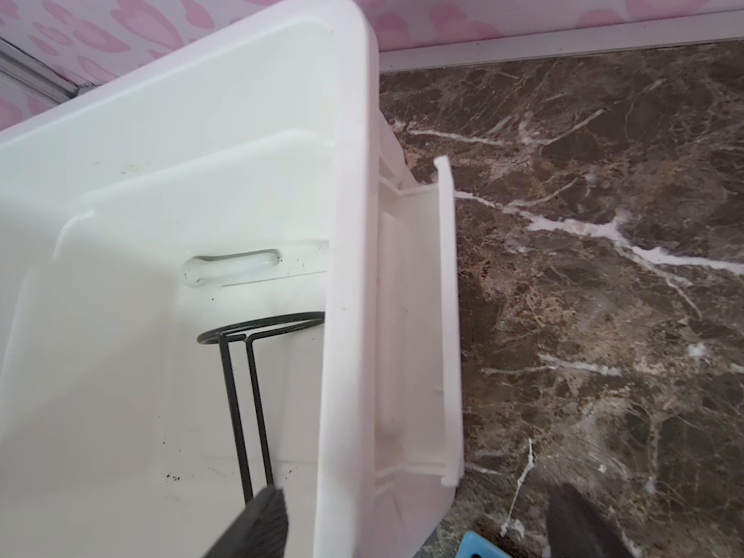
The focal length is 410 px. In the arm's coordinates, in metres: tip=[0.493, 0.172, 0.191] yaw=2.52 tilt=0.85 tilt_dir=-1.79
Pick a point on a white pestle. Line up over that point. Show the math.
White pestle: pixel (231, 269)
Spot straight below the gripper: (525, 445)
Offset right in the image ≈ -0.245 m
Offset up in the image ≈ 0.133 m
Image right, in the arm's axes = (cos(yaw), sin(yaw)) = (cos(2.52), sin(2.52)) = (-0.813, 0.582)
Image up, in the arm's axes = (-sin(yaw), cos(yaw)) = (-0.582, -0.813)
Move = offset right × image right + offset up × image up = -0.245 × (-0.813, 0.582) + 0.133 × (-0.582, -0.813) = (0.122, -0.251) m
Target = tip + move = (0.493, 0.172) + (0.122, -0.251) = (0.615, -0.079) m
Length of the move = √(0.122² + (-0.251)²) = 0.279 m
Lined up before the move (within 0.02 m)? 0.279 ≥ 0.02, so no
